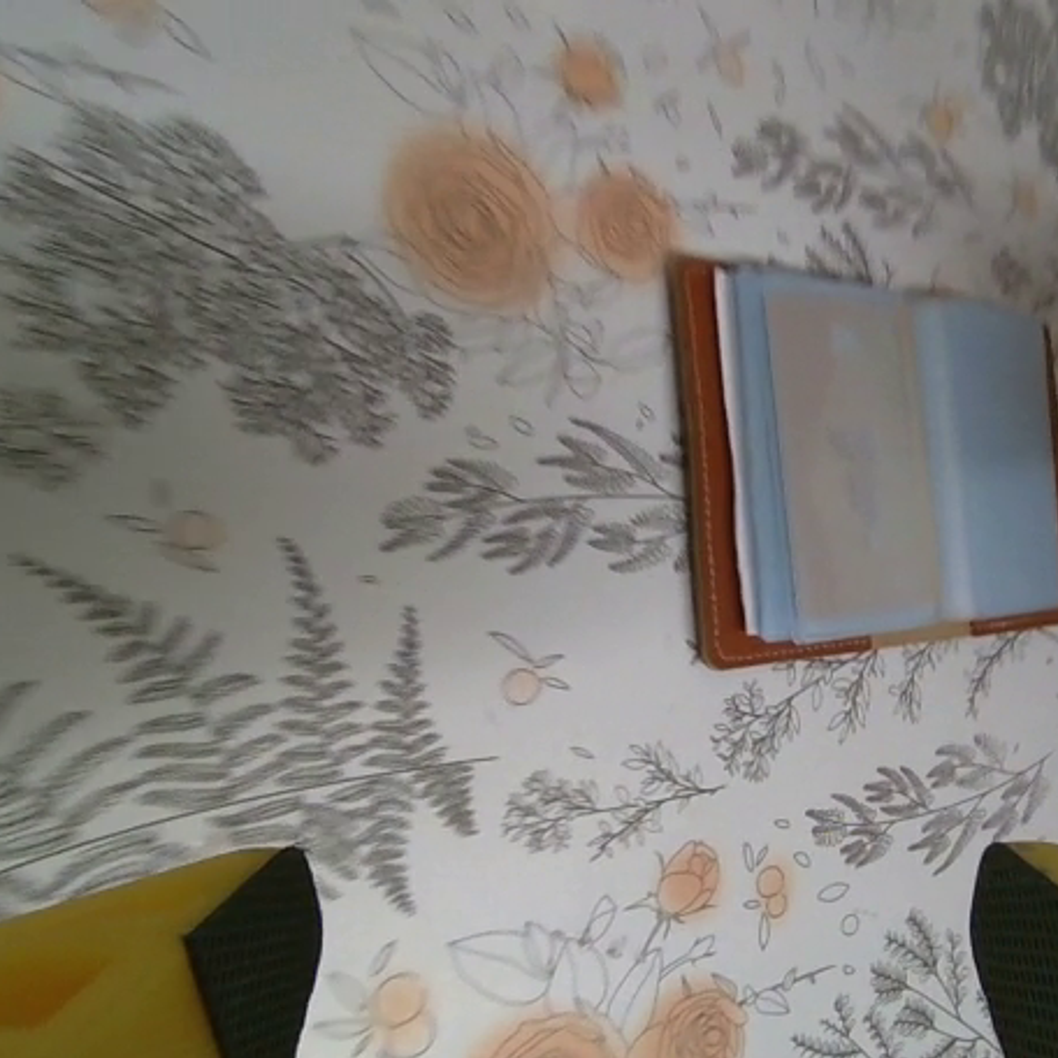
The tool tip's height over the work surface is 10.1 cm.
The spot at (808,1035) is 0.0 cm above the work surface.
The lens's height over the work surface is 18.1 cm.
